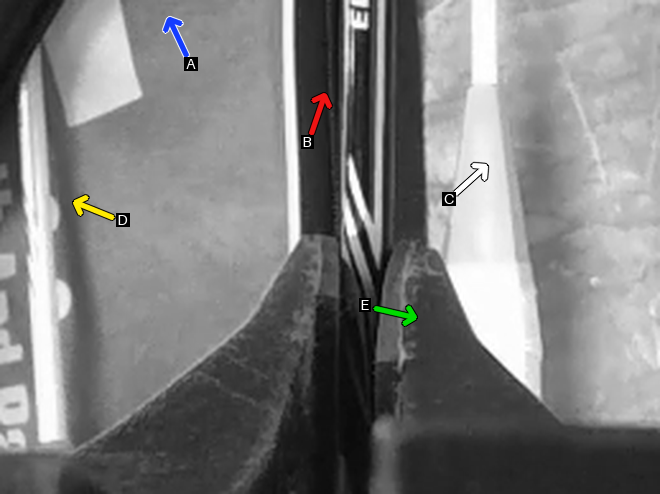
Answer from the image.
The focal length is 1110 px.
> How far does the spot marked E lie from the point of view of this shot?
11.3 cm
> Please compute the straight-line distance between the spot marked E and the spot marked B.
18.2 cm
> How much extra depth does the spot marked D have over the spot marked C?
4.3 cm
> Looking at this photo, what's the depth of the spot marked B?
28.8 cm
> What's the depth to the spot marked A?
30.3 cm
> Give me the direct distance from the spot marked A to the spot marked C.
10.0 cm
